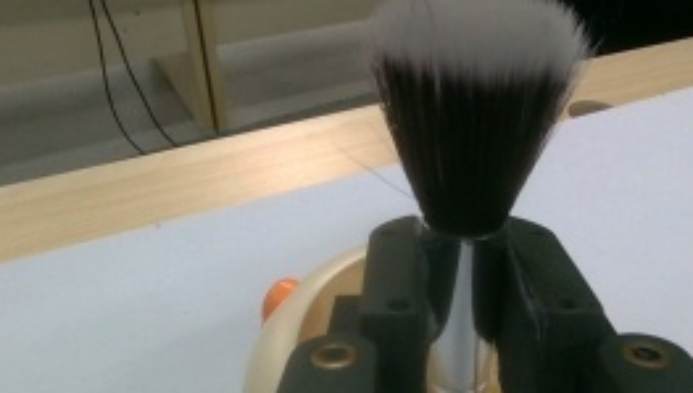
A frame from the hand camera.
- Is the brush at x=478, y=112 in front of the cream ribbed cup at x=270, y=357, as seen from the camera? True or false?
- true
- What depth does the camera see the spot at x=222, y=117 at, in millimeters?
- about 1569 millimeters
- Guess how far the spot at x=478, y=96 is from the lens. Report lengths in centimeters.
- about 7.3 centimeters
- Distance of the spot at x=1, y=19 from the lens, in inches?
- about 46.9 inches
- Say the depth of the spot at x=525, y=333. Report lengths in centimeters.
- about 7.7 centimeters
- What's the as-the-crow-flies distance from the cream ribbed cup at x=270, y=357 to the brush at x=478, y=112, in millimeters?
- about 89 millimeters
